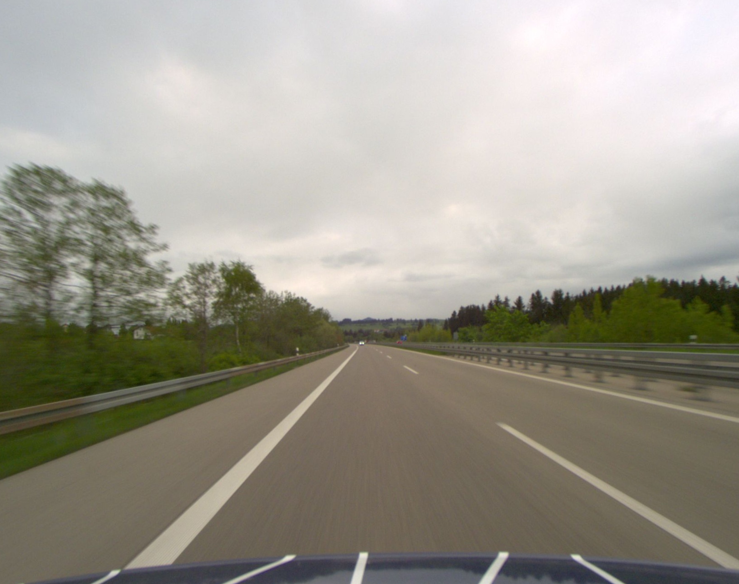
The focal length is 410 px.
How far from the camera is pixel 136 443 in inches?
277

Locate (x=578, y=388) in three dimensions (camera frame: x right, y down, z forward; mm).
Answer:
(6048, 2834, 11844)

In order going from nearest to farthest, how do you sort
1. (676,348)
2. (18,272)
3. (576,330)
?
(18,272) → (676,348) → (576,330)

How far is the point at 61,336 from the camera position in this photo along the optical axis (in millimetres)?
17816

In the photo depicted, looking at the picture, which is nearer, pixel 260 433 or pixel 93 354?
pixel 260 433

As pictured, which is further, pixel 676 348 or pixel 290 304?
pixel 290 304

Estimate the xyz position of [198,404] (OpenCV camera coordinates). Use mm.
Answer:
(-4919, 3216, 11426)

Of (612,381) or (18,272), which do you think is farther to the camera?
(18,272)

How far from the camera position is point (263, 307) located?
4705cm

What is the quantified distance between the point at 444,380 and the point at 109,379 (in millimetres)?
14294

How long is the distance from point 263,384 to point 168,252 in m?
9.47

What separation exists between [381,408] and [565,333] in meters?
54.8

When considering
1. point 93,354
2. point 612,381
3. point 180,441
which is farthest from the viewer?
point 93,354

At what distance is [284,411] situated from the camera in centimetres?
1004

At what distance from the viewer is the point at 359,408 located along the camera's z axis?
987 centimetres

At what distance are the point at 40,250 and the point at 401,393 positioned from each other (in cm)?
1521

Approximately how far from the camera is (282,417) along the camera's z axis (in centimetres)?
915

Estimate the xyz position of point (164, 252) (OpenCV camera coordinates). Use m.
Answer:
(-10.48, -1.91, 21.40)

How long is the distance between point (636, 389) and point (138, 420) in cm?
1316

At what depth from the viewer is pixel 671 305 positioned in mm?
37532

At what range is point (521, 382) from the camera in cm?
1390

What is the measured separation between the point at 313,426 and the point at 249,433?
123 cm

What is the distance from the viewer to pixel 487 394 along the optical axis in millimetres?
11542
